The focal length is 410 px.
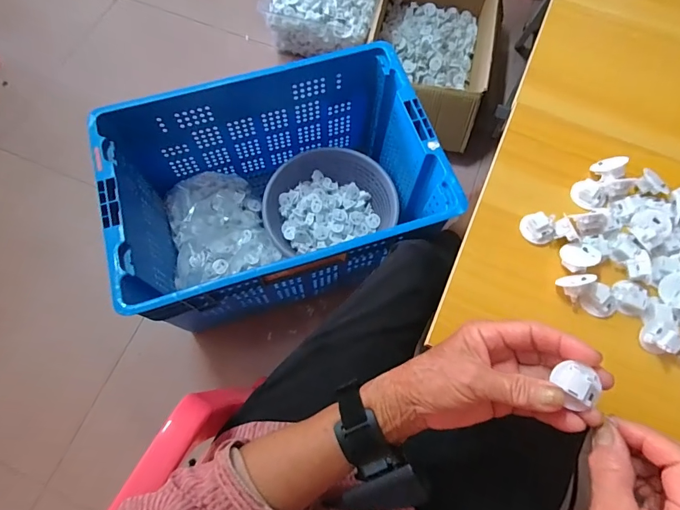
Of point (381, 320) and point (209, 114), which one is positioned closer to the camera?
point (381, 320)

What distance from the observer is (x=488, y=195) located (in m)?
0.422

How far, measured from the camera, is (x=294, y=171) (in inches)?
37.64

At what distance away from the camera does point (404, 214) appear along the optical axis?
2.906 feet

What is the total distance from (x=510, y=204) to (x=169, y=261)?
671mm

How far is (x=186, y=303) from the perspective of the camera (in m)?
0.660

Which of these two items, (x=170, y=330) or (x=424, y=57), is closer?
(x=170, y=330)

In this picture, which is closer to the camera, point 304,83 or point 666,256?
point 666,256

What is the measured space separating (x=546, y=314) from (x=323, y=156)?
2.288ft

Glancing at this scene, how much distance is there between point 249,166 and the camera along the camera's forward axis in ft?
3.268

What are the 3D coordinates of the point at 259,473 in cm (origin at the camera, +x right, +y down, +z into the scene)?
(-6.6, 18.0, 33.3)

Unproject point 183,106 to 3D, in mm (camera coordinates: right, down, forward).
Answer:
(-298, -283, 770)

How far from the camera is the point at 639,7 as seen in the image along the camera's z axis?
1.768 feet

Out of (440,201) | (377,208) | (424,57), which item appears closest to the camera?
(440,201)

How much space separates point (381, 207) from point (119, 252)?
1.820 feet

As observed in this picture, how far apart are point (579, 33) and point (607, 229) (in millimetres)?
275

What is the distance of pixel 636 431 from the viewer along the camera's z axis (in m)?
0.265

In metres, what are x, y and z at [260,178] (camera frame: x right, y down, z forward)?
(-0.203, -0.194, 1.031)

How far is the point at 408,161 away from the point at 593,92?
35.8cm

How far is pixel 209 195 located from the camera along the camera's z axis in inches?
35.41

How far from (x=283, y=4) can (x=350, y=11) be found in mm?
180

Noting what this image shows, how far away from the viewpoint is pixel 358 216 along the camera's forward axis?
3.121 feet

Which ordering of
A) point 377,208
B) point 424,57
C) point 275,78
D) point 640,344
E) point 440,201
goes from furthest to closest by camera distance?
point 424,57
point 377,208
point 275,78
point 440,201
point 640,344
